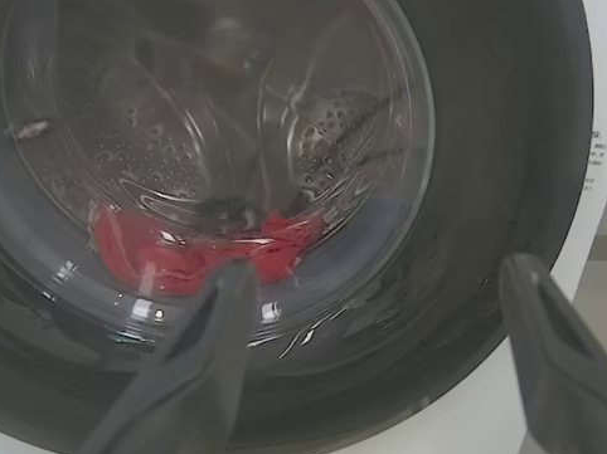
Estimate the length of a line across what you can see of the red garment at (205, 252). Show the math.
True size ≈ 15.7 cm
Edges: (97, 248), (301, 256)
Size in the image = √((301 - 97)² + (256 - 248)²) = 204 px
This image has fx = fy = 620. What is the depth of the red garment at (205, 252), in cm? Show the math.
Distance = focal length × true size / size in the image = 620 × 15.7 / 204 = 47.7 cm
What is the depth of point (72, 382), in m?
0.418
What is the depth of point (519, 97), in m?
0.365
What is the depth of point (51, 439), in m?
0.423
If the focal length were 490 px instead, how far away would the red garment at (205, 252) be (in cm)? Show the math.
Distance = focal length × true size / size in the image = 490 × 15.7 / 204 = 37.7 cm
